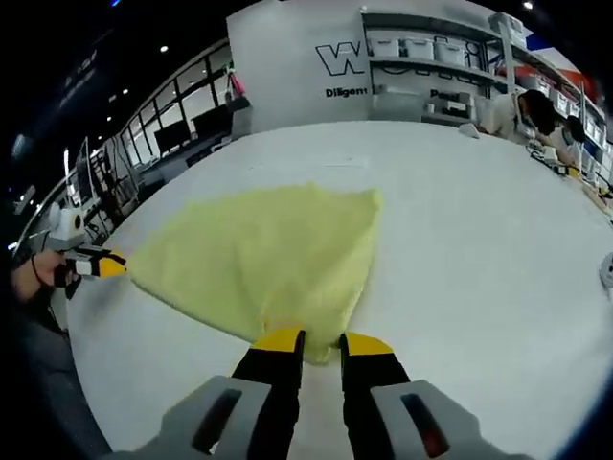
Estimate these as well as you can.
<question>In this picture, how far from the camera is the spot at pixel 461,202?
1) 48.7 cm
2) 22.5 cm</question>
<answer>2</answer>
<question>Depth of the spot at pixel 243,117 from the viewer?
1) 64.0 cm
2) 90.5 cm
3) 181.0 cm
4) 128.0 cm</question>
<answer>3</answer>
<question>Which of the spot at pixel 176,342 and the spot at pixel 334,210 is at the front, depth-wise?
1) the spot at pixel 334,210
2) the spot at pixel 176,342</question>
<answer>2</answer>
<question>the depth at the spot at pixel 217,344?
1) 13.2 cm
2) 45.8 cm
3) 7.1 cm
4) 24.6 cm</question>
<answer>1</answer>
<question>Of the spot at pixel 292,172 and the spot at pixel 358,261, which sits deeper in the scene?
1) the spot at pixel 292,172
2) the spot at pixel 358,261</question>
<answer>1</answer>
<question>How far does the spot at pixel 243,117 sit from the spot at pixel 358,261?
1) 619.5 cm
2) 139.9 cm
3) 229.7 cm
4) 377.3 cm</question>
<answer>3</answer>
